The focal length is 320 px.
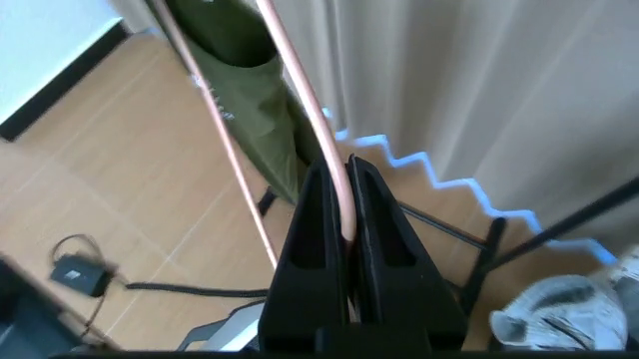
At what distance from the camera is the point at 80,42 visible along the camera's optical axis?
1577mm

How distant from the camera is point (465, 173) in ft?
3.46

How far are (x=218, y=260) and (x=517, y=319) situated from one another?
2.893ft

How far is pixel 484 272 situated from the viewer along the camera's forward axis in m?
0.95

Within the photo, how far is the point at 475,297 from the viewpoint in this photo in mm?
942

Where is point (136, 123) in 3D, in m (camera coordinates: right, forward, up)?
(-0.783, 1.394, 0.254)

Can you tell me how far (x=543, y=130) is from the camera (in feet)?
2.42

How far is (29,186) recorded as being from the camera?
4.483 ft

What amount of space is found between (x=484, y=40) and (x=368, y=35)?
0.24 metres

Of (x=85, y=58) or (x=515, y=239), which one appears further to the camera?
(x=85, y=58)

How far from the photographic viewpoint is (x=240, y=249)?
1119 mm

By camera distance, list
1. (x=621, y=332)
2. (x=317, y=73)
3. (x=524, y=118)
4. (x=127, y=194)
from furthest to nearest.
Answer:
(x=127, y=194) > (x=317, y=73) > (x=524, y=118) > (x=621, y=332)

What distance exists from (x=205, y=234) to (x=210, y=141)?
0.38m

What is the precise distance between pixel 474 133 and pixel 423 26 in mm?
359

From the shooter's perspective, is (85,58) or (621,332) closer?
(621,332)

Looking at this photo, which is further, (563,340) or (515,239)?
(515,239)

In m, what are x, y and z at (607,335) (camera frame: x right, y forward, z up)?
(0.437, 0.490, -0.232)

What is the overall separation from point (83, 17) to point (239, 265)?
1.42m

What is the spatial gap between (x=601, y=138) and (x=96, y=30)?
2.03 m

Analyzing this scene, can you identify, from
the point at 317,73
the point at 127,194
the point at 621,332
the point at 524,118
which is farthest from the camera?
the point at 127,194

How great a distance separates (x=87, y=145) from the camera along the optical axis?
1397mm

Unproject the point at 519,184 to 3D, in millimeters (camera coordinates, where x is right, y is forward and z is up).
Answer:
(585, 941, -8)

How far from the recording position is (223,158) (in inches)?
49.59
